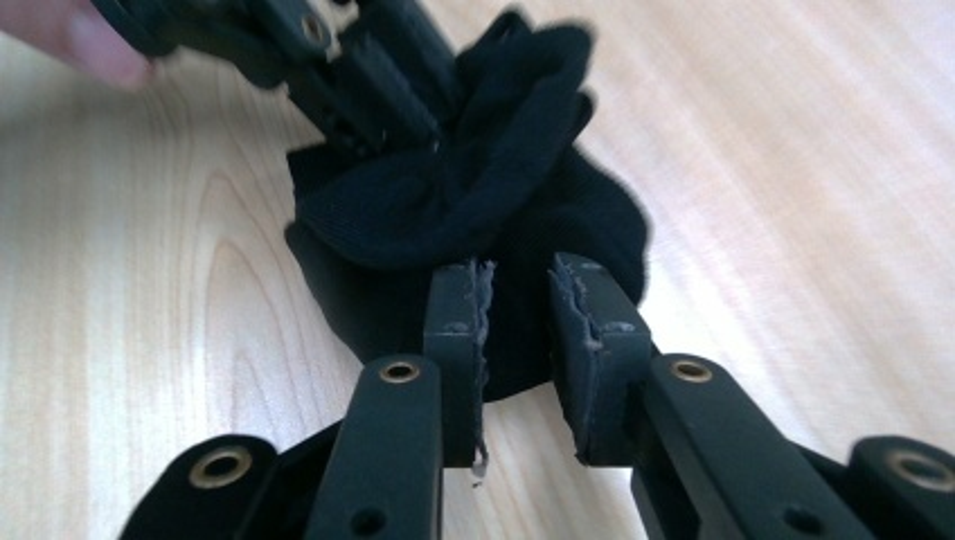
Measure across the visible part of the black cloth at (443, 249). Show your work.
Actual span ~ 5.7 cm
Opposite edges: (332, 323), (585, 158)
Span in pixels = sqrt((585 - 332)**2 + (323 - 158)**2) = 302 px
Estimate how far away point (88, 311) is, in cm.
15.1
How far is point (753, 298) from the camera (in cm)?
12.5
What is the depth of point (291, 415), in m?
0.128
